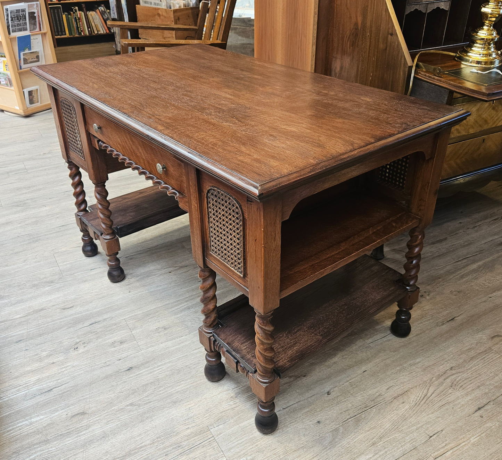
Operator: I'm about to grab the bun foot at (266, 417). How wide is it? Report lengths in m. Return JSON.
Robot: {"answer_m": 0.06}
Operator: I'm curious how long the bun foot at (266, 417) is. Report lengths in m. Return JSON.
Robot: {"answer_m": 0.09}
